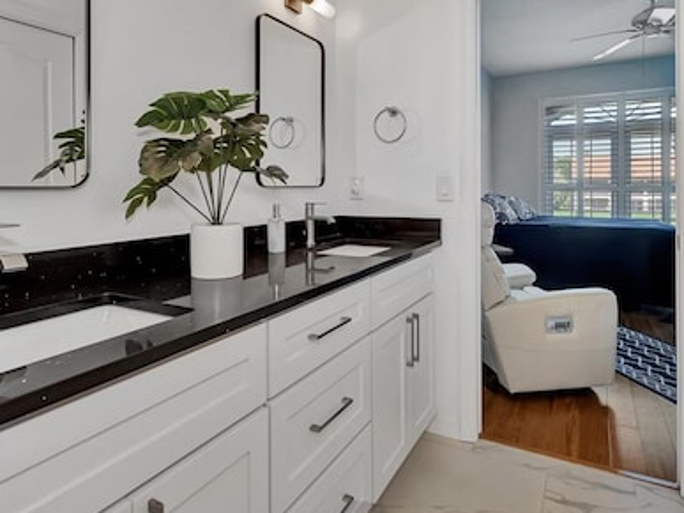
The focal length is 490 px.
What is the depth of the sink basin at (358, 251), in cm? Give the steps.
Edge pixels: (317, 253), (389, 248)
Actual size ≈ 31.1 cm
Size in pixels = √((389 - 317)² + (253 - 248)²) = 72 px
Distance from the camera = focal length · actual size / size in pixels = 490 · 31.1 / 72 = 211.7 cm
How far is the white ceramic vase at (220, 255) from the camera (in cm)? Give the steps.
Edge pixels: (216, 224), (216, 280)
Actual size ≈ 16.3 cm
Size in pixels = 280 - 224 = 56 px
Distance from the camera = focal length · actual size / size in pixels = 490 · 16.3 / 56 = 142.6 cm
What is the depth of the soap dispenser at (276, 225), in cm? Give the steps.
Edge pixels: (276, 202), (276, 254)
Actual size ≈ 20.4 cm
Size in pixels = 254 - 202 = 52 px
Distance from the camera = focal length · actual size / size in pixels = 490 · 20.4 / 52 = 192.2 cm
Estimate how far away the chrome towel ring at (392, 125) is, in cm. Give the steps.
Edge pixels: (390, 105), (390, 144)
Actual size ≈ 19.1 cm
Size in pixels = 144 - 105 = 39 px
Distance from the camera = focal length · actual size / size in pixels = 490 · 19.1 / 39 = 240.0 cm
